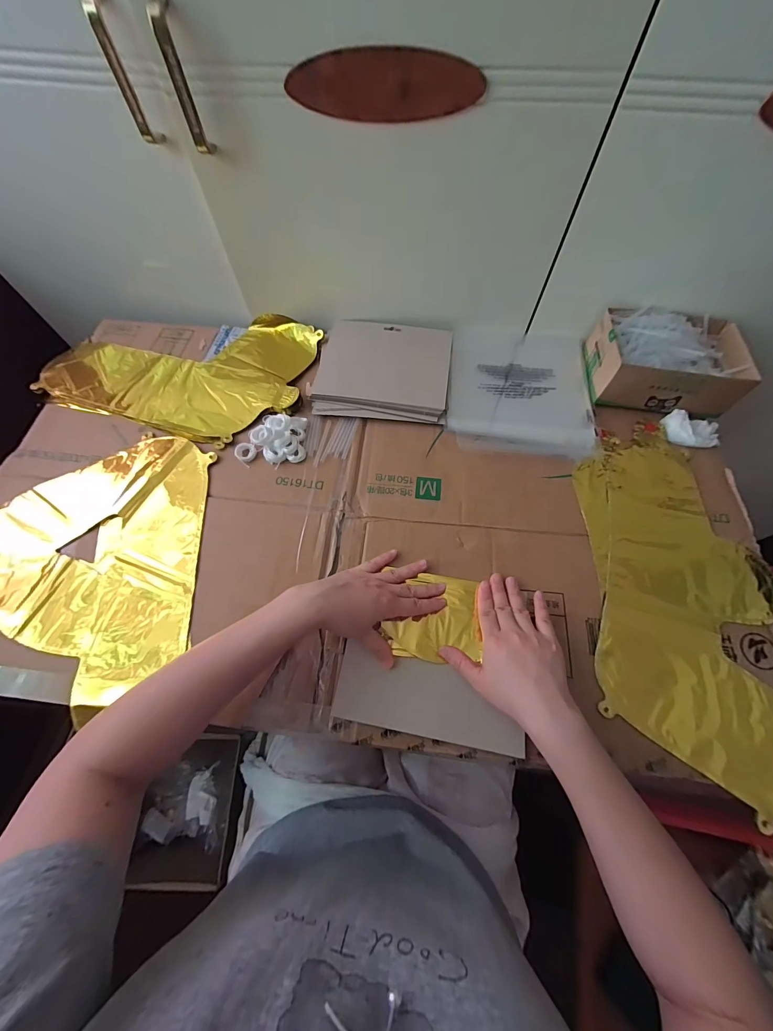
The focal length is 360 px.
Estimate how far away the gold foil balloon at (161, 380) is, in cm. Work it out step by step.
Edge pixels: (34, 387), (320, 345)
Actual size ≈ 45.5 cm
Size in pixels = √((320 − 34)² + (387 − 345)²) = 289 px
Distance from the camera = focal length × actual size / size in pixels = 360 × 45.5 / 289 = 56.7 cm
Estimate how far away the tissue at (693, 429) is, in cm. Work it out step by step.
Edge pixels: (660, 423), (718, 438)
Actual size ≈ 8.3 cm
Size in pixels = √((718 − 660)² + (438 − 423)²) = 60 px
Distance from the camera = focal length × actual size / size in pixels = 360 × 8.3 / 60 = 49.8 cm
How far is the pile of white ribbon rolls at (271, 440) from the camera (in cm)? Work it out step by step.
Edge pixels: (234, 451), (306, 452)
Actual size ≈ 9.9 cm
Size in pixels = √((306 − 234)² + (452 − 451)²) = 72 px
Distance from the camera = focal length × actual size / size in pixels = 360 × 9.9 / 72 = 49.5 cm
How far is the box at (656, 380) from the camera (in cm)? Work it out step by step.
Edge pixels: (582, 356), (760, 374)
Actual size ≈ 25.2 cm
Size in pixels = √((760 − 582)² + (374 − 356)²) = 179 px
Distance from the camera = focal length × actual size / size in pixels = 360 × 25.2 / 179 = 50.7 cm
